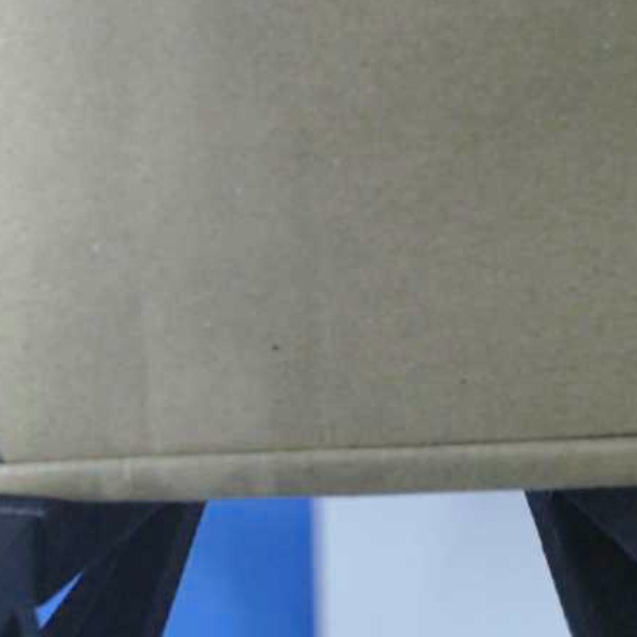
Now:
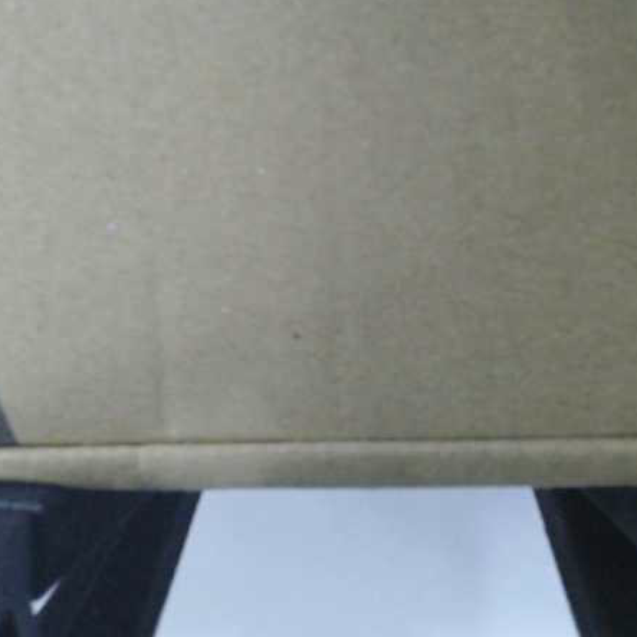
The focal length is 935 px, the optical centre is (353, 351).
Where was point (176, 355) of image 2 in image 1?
moved
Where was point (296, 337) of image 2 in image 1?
moved
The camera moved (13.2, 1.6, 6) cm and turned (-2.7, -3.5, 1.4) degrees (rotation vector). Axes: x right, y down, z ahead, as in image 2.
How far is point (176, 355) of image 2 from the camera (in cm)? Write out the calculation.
Match in image 1: it moved, so can't triangulate
Depth ≈ 9.5 cm
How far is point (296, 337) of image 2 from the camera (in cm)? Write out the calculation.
Match in image 1: it moved, so can't triangulate
Depth ≈ 9.3 cm
